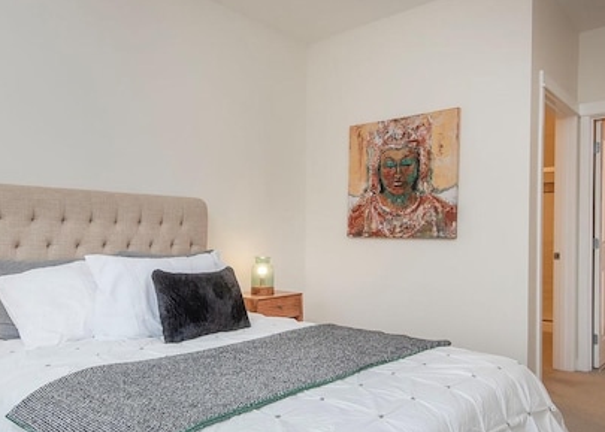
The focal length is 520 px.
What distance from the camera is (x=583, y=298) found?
4490 mm

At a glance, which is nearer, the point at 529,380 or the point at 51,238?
the point at 529,380

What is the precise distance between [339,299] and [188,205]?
157 cm

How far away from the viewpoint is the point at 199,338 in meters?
2.26

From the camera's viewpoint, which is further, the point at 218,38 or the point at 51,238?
the point at 218,38

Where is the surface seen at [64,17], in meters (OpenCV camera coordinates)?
(-1.30, -1.08, 2.75)

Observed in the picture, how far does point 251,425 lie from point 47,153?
2.07 metres

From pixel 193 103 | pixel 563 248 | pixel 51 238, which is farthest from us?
pixel 563 248

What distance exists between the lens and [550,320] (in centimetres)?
600

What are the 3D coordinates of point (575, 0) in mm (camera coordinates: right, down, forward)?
(1846, -1463, 3956)

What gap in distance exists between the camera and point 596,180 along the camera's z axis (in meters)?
4.53

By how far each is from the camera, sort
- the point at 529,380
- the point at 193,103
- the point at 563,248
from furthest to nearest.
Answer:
the point at 563,248
the point at 193,103
the point at 529,380

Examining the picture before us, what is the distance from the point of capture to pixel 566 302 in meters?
4.50

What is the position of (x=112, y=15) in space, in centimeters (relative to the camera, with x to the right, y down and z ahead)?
(-112, -117, 300)

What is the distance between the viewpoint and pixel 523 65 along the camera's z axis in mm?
3460

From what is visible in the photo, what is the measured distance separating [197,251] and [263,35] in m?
1.85

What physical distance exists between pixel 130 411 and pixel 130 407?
0.10 ft

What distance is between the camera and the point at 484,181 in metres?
3.57

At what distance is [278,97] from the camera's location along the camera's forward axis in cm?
423

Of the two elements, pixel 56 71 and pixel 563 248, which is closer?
pixel 56 71

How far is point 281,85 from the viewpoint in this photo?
14.0ft

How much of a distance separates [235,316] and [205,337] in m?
0.22

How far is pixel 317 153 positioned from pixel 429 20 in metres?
1.26
